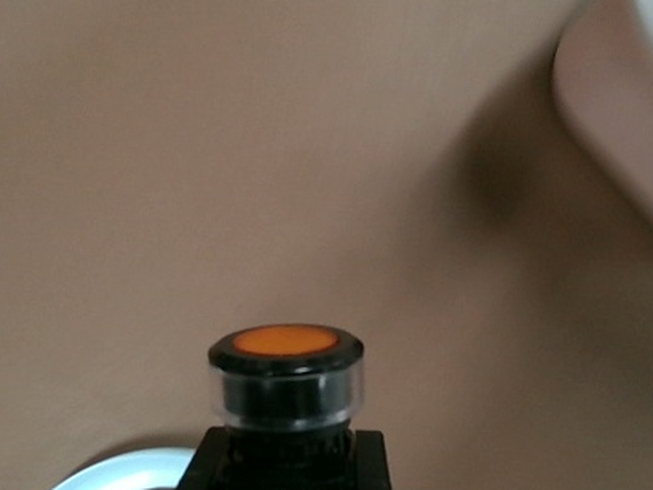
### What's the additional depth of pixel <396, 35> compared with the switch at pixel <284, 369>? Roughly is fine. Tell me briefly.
About 0.26 metres.

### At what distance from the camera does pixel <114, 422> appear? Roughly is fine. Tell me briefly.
Looks like 0.35 metres.

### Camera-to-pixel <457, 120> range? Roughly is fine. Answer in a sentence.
I'd estimate 0.38 metres.

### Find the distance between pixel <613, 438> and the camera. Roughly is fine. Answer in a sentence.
The depth is 0.37 metres.

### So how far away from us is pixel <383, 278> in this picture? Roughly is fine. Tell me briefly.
Looks like 0.37 metres.

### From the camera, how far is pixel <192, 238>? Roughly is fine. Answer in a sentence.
It's 0.36 metres away.

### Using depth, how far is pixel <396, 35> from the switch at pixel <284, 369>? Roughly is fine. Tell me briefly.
approx 0.30 metres

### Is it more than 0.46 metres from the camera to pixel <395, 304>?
no

